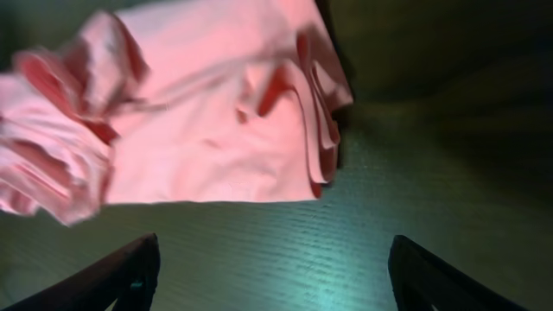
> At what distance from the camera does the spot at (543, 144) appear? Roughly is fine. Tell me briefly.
124 millimeters, roughly.
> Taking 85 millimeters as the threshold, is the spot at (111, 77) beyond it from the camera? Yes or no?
yes
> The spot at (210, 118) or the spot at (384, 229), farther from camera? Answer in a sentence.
That would be the spot at (210, 118).
